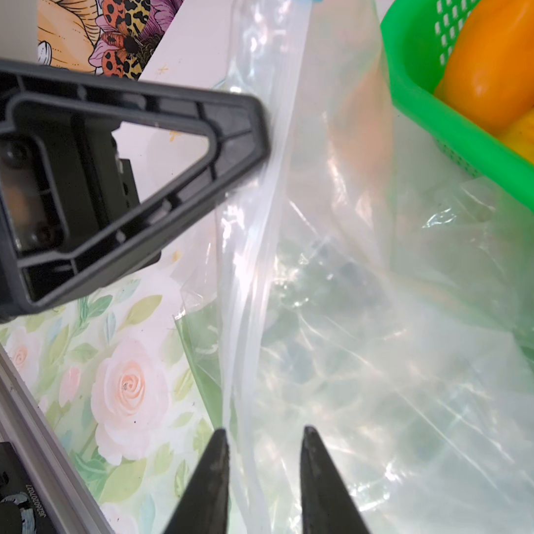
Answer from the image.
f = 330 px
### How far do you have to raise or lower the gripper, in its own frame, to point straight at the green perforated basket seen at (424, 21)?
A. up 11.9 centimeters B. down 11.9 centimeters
A

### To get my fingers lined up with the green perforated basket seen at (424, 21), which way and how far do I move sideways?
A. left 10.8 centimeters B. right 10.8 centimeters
B

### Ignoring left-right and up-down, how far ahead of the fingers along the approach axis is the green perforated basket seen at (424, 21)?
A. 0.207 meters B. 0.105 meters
A

